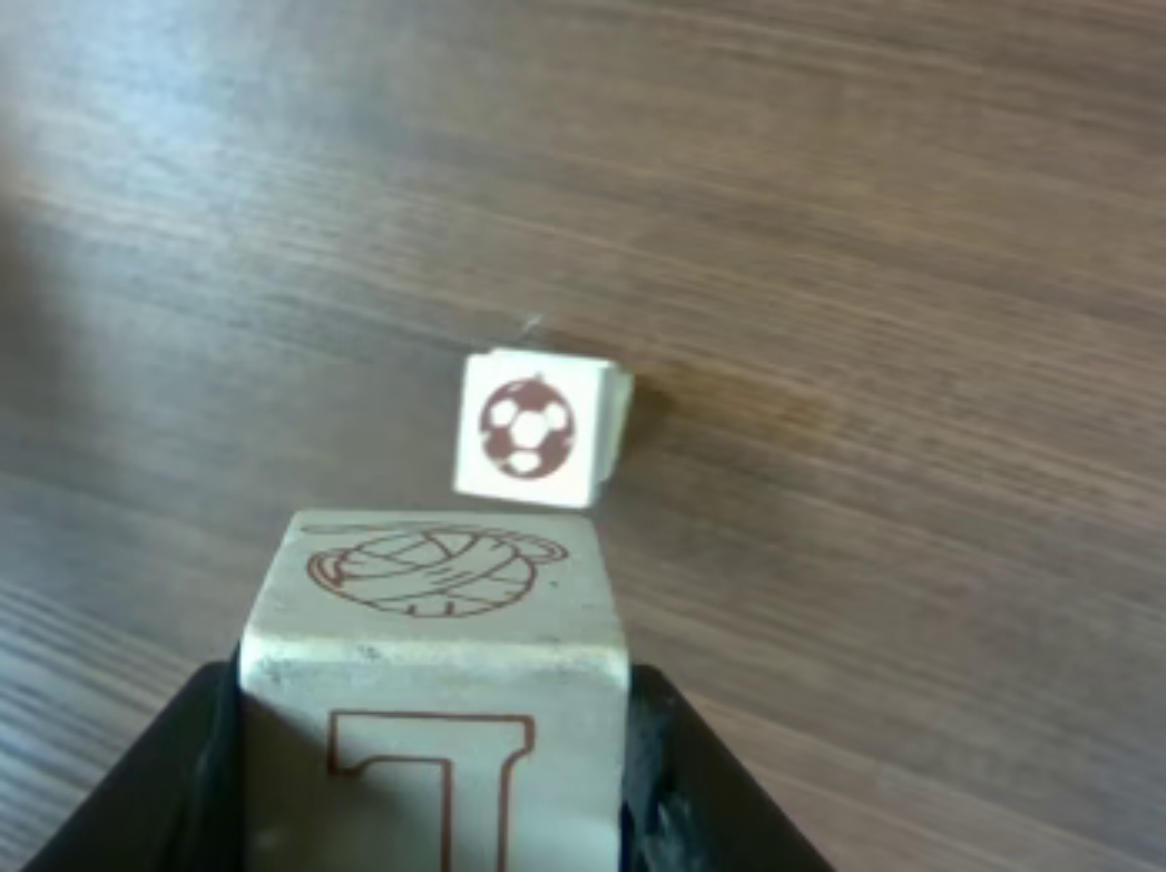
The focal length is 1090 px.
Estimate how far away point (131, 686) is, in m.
0.347
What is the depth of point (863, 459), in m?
0.302
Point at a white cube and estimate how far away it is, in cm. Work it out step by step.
Position in the image: (435, 673)
Endpoints: (245, 718), (623, 718)
Size in pixels = 623 - 245 = 378 px
Real size ≈ 2.9 cm
Depth = focal length · real size / size in pixels = 1090 · 2.9 / 378 = 8.4 cm
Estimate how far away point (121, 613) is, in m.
0.349
